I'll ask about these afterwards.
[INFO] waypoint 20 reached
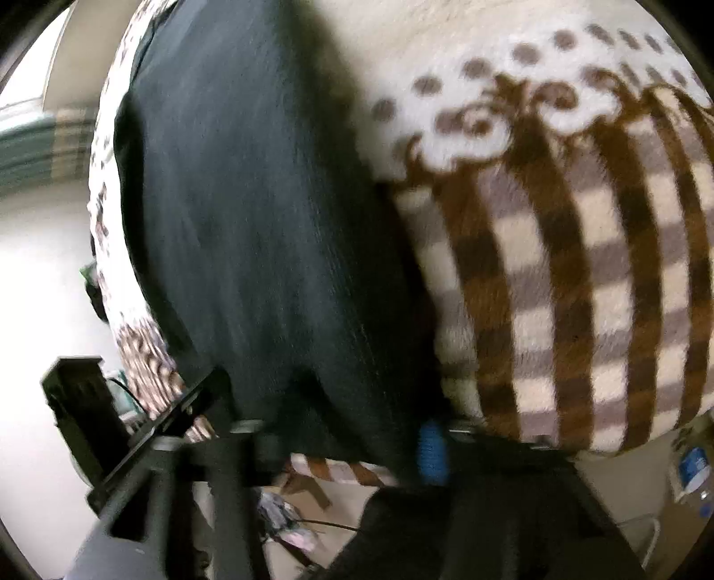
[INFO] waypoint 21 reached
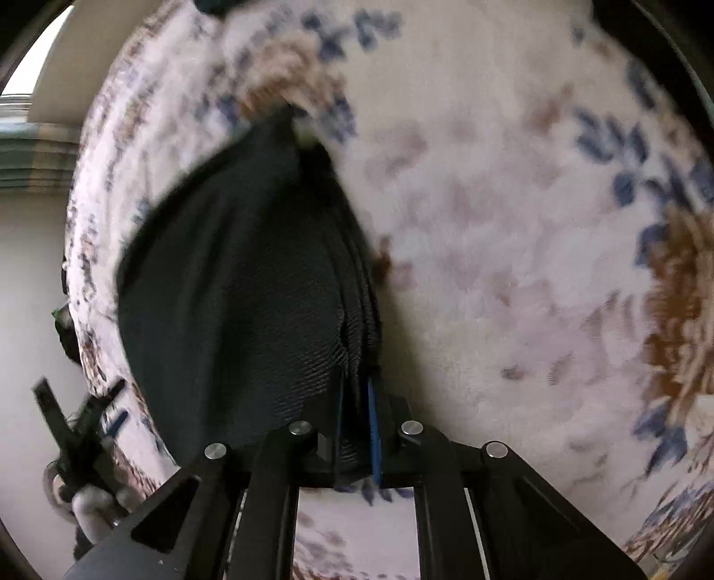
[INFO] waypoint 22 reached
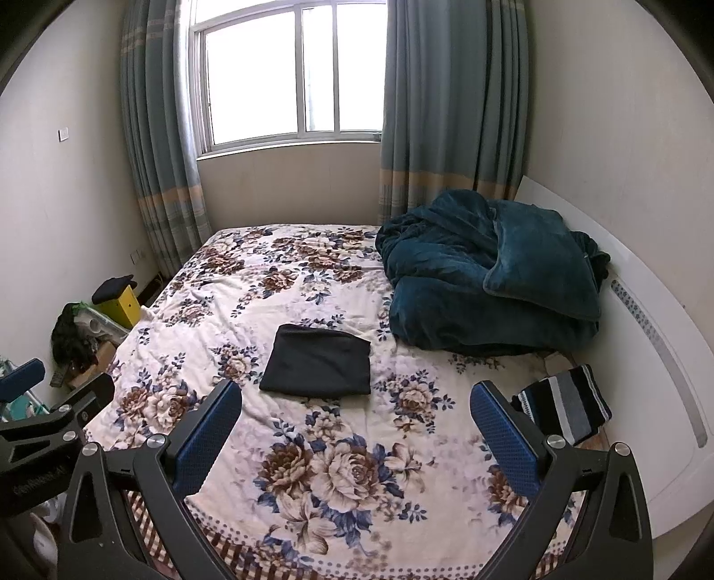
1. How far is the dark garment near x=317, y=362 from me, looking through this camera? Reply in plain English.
In camera coordinates, the dark garment near x=317, y=362 has a depth of 31.1 inches.
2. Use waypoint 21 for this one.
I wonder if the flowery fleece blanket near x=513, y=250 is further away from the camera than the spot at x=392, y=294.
no
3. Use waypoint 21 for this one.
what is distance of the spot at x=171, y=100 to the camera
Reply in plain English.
From where the picture was taken, the spot at x=171, y=100 is about 9.6 inches away.
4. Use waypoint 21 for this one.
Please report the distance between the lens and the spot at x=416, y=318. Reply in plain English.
Measured from the camera, the spot at x=416, y=318 is 6.0 inches away.
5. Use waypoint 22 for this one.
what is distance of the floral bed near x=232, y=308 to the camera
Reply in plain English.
The floral bed near x=232, y=308 lies at roughly 38.6 inches from the camera.
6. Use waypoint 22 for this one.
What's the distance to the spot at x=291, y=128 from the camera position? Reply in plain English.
The distance between the lens and the spot at x=291, y=128 is 57.1 inches.
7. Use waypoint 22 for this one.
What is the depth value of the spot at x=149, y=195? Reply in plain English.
Measured from the camera, the spot at x=149, y=195 is 54.3 inches away.
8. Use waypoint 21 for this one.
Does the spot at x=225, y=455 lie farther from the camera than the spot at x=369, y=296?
no
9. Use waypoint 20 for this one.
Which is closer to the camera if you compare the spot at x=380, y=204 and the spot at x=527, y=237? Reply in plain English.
The nearer to the camera, of the spot at x=380, y=204 and the spot at x=527, y=237, is the spot at x=527, y=237.
